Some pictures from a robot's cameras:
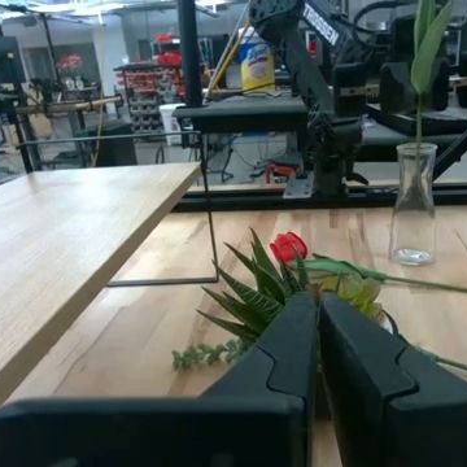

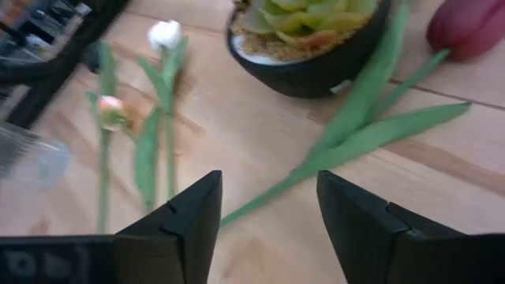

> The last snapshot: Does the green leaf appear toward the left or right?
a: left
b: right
a
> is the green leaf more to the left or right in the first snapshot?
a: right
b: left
a
